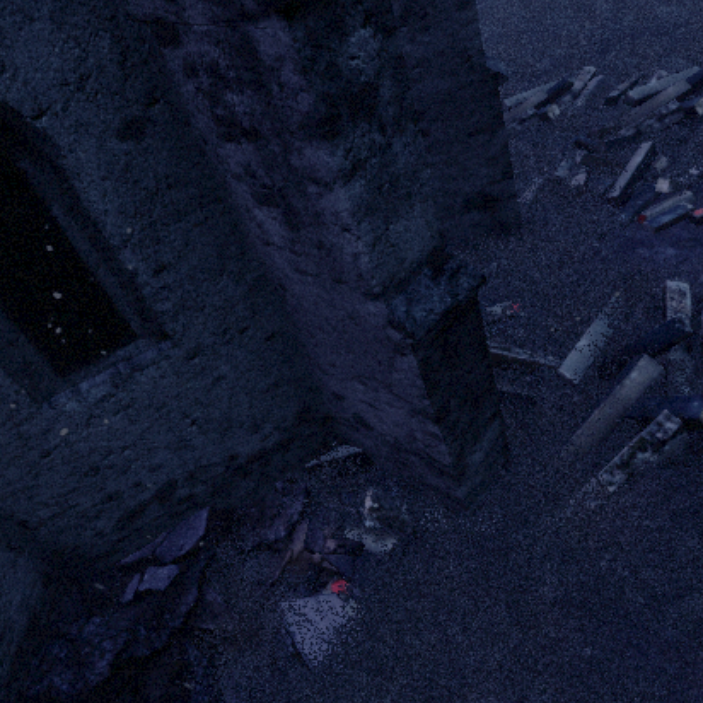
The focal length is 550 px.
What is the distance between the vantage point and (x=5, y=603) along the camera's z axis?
12.4 ft

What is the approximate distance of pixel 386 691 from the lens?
3.59m

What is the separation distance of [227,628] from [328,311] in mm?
2494

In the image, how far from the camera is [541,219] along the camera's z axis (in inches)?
267

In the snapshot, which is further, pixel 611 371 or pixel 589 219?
pixel 589 219

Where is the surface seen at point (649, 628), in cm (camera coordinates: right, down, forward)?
(192, 179, 375)

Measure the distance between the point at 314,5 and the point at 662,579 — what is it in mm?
3824

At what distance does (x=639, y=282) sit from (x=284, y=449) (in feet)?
12.0

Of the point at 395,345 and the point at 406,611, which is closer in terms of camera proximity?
the point at 395,345

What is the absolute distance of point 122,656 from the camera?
3.76 meters

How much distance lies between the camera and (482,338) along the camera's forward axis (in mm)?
3633

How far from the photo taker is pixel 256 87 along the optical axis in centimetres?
247

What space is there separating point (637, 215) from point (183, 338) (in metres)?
5.67

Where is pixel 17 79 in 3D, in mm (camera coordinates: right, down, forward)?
(-1667, -1360, 2579)

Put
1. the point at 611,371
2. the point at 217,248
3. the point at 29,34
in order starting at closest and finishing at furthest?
the point at 29,34
the point at 217,248
the point at 611,371

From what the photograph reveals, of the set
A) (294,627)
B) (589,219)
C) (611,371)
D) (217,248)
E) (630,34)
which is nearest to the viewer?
(217,248)

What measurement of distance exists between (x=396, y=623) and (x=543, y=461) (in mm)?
1663

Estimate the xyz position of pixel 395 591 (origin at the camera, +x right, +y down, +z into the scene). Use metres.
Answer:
(0.30, 1.73, 4.07)

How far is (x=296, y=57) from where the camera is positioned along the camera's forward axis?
7.29 ft

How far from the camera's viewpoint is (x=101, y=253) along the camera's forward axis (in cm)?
334

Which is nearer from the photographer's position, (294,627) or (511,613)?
(511,613)

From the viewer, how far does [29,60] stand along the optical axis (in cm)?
256

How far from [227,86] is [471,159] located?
398 cm
